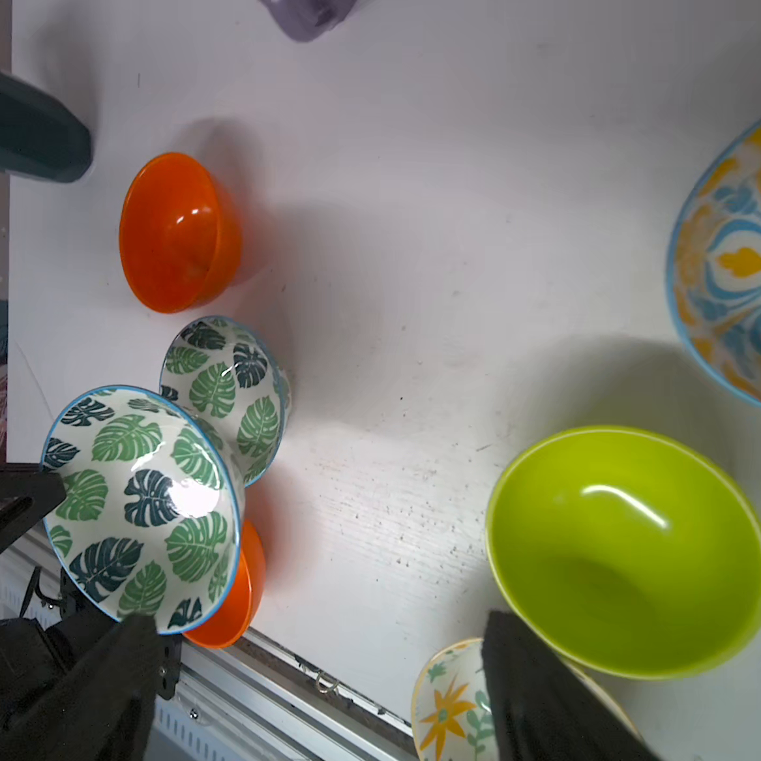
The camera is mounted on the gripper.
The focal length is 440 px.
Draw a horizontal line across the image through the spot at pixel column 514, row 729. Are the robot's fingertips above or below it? Above.
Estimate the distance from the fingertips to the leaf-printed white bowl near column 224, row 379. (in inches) 8.0 inches.
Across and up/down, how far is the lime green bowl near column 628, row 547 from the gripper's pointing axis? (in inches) Right: 6.5 inches / down: 3.5 inches.
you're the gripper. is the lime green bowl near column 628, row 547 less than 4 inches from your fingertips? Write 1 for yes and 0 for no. 0
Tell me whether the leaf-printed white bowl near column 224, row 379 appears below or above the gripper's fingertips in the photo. Above.
